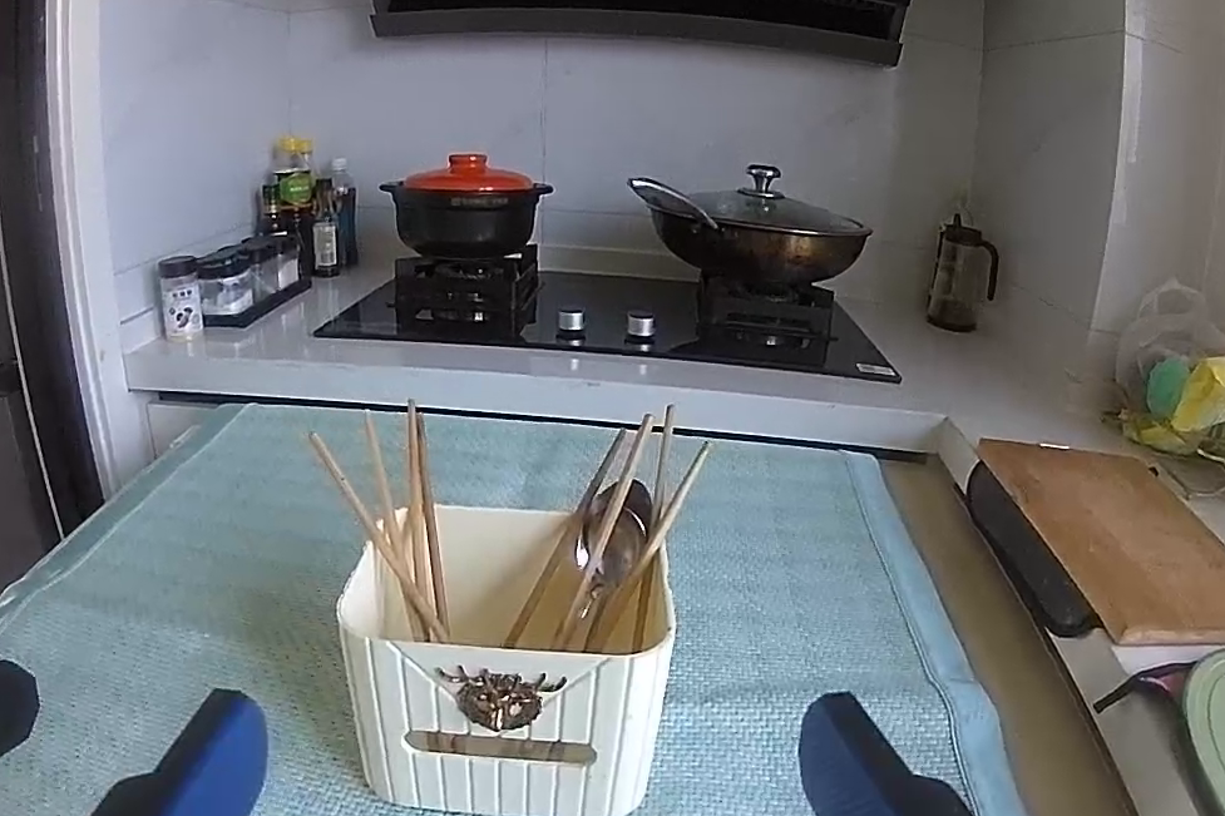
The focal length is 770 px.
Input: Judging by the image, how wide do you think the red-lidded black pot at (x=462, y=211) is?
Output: About 20.0 cm.
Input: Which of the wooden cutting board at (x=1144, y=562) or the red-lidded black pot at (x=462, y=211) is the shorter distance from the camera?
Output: The wooden cutting board.
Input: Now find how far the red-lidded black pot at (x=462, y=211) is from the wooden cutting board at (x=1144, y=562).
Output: About 90.4 cm.
